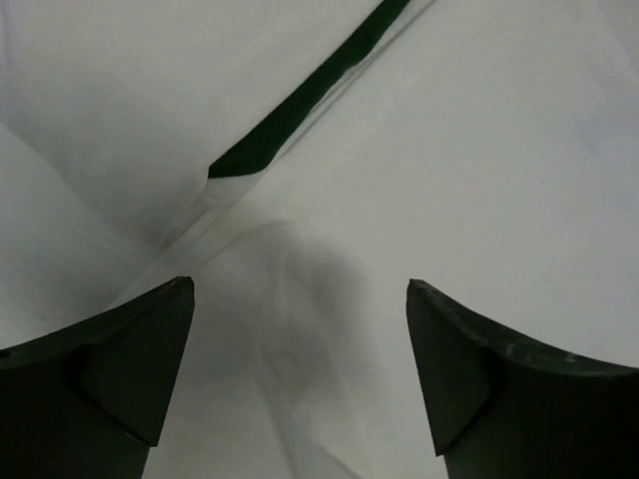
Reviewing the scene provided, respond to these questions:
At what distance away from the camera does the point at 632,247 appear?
0.24 m

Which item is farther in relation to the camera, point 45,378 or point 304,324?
point 304,324

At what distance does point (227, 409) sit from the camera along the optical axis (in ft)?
0.65

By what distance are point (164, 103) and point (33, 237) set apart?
0.09m

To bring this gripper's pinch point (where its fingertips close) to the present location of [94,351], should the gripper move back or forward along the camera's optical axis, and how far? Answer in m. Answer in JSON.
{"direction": "back", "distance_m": 0.065}

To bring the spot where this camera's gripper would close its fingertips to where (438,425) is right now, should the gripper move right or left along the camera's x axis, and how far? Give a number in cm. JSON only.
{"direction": "right", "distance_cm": 4.1}

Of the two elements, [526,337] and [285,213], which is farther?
[285,213]

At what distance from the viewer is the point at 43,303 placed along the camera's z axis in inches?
6.90

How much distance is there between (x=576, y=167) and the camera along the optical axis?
0.23m

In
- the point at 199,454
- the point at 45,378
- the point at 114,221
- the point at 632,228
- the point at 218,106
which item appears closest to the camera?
the point at 45,378

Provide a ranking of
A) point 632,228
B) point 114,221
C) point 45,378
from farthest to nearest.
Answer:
point 632,228 → point 114,221 → point 45,378

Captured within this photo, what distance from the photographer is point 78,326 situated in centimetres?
9.5

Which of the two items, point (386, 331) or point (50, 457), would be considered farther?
point (386, 331)

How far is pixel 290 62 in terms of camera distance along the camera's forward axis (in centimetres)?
15.3

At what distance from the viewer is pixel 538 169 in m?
0.22

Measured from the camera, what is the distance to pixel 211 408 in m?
0.20

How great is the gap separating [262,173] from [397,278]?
9.1cm

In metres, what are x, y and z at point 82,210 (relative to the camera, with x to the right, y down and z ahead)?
(-0.103, -0.015, 0.175)

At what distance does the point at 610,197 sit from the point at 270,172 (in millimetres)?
208

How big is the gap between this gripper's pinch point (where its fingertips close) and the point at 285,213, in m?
0.06

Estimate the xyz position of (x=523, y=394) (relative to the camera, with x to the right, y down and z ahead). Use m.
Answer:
(0.036, 0.025, 0.065)

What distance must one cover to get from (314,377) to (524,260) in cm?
13.9

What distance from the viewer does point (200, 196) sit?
0.18 m

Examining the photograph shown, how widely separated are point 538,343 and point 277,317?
13.3 centimetres

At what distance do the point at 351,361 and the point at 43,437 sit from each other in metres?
0.16

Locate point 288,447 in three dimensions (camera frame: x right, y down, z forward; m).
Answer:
(-0.013, 0.109, 0.207)

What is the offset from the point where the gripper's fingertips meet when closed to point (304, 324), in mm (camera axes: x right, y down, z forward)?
(1, 25, 53)
